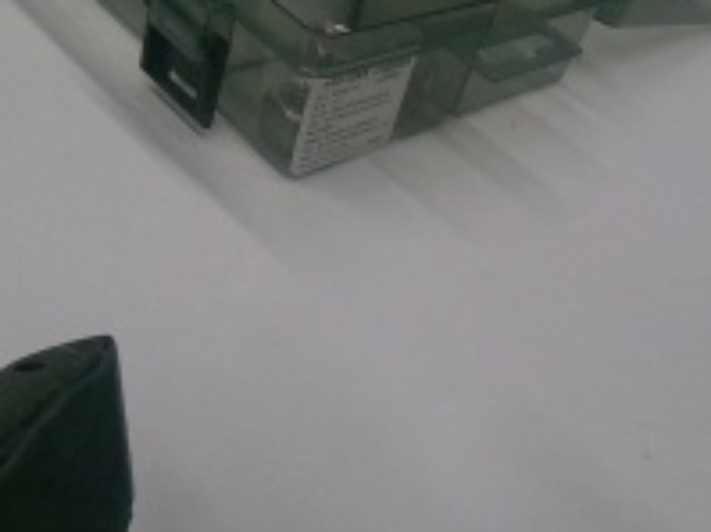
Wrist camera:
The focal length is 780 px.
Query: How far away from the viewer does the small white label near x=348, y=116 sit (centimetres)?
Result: About 19.6 centimetres
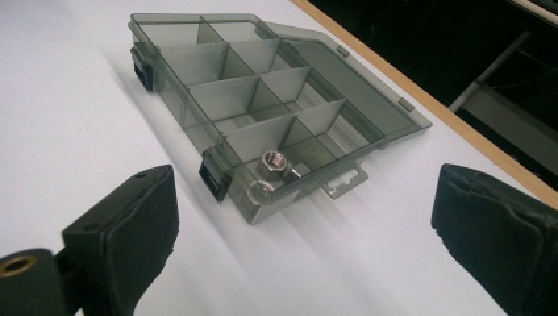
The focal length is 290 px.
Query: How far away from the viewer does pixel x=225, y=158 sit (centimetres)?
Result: About 17.5 centimetres
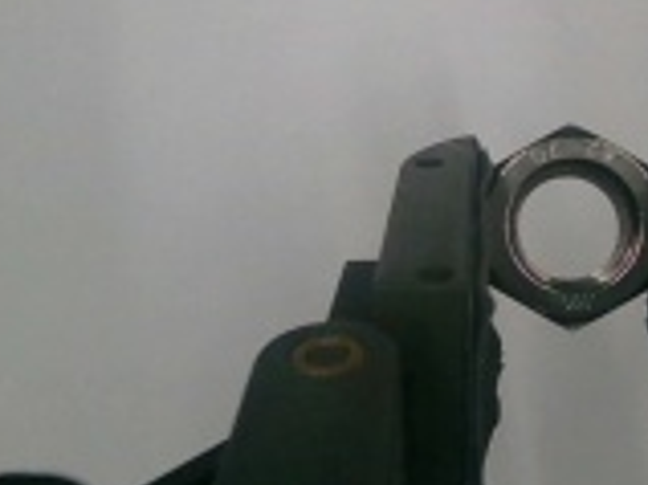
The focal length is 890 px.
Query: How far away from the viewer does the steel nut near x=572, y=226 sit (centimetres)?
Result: About 14.3 centimetres
